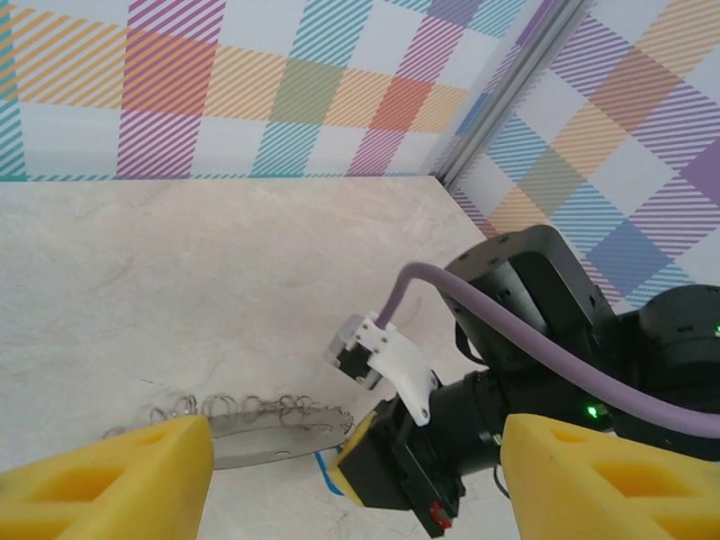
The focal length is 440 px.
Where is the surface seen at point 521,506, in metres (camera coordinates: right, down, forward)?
(0.033, 0.046, 0.085)

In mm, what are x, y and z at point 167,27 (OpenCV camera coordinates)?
(-183, -239, 428)

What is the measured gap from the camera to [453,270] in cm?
25.8

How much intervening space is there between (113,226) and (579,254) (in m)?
0.685

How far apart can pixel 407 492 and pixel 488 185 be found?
0.694 metres

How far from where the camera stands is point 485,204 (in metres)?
0.858

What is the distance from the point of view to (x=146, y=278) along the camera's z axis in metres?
0.436

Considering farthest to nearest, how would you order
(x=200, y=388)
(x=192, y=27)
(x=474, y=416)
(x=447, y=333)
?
(x=447, y=333)
(x=192, y=27)
(x=200, y=388)
(x=474, y=416)

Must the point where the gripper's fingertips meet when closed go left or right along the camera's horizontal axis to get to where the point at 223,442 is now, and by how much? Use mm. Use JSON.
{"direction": "left", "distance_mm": 109}

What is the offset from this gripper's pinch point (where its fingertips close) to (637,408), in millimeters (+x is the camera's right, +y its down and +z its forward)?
(105, 16, 70)

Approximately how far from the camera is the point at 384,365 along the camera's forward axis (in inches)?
10.80

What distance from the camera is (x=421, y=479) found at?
25.7 centimetres

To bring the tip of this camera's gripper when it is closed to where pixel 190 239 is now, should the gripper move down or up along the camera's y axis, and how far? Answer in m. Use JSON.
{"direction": "up", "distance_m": 0.071}

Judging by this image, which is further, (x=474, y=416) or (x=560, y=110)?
(x=560, y=110)

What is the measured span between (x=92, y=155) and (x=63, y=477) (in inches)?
20.09

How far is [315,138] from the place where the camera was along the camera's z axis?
64.5 centimetres

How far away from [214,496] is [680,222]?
0.680 m

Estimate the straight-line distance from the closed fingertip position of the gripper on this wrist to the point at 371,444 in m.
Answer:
0.212

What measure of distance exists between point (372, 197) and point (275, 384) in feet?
1.250

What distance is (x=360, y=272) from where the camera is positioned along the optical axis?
1.898 ft

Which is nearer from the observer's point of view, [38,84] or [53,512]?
[53,512]

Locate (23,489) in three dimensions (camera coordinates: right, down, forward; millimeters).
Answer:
(-48, 32, 64)

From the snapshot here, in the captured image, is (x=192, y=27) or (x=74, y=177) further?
(x=74, y=177)

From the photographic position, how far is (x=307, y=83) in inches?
22.22

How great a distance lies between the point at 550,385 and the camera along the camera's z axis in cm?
23.6

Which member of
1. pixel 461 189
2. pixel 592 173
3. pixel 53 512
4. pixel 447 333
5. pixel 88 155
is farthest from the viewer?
pixel 461 189

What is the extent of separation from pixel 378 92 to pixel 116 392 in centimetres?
51.0
